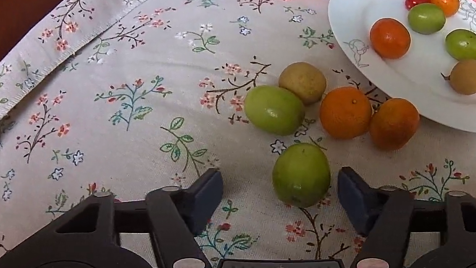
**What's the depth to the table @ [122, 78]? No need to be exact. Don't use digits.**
Twenty-one centimetres.

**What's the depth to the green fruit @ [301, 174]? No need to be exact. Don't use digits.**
Fifteen centimetres.

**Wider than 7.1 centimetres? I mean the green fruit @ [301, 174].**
No.

